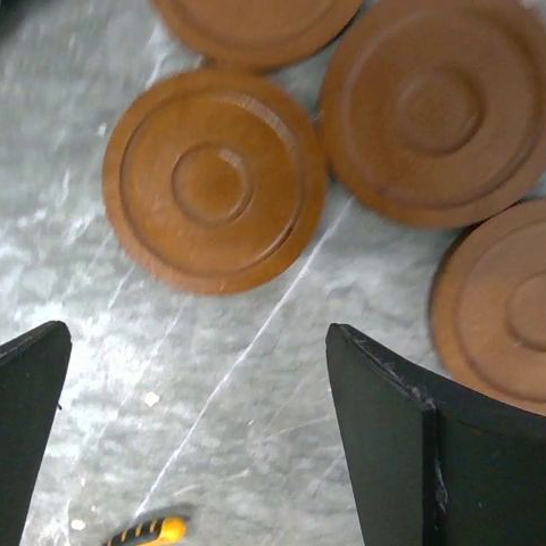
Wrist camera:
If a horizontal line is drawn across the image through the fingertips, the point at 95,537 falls below it.
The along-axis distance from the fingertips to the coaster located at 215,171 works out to 11.1 centimeters.
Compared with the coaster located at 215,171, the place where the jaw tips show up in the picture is lower.
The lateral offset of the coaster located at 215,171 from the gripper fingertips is 0.5 centimeters right.
